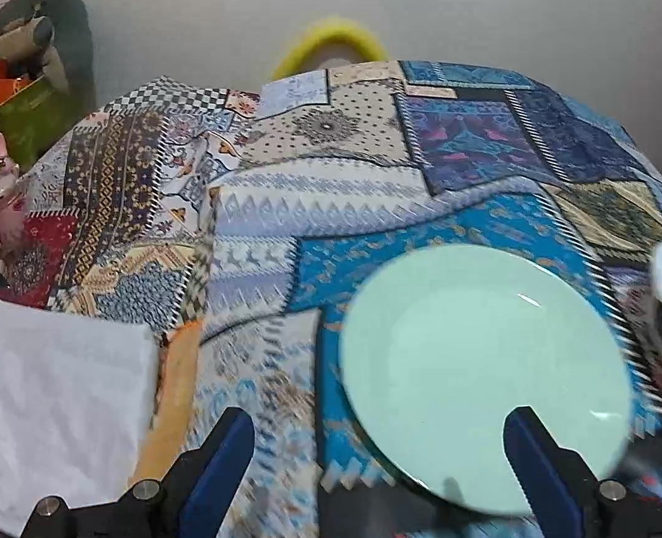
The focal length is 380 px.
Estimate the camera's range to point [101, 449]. Roughly 30.3cm.
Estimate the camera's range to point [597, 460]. Roughly 14.7cm.
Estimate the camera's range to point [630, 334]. Roughly 21.1cm.
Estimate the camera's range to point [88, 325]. Roughly 36.0cm.
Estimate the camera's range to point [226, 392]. Roughly 25.1cm.
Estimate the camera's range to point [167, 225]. Roughly 56.5cm.
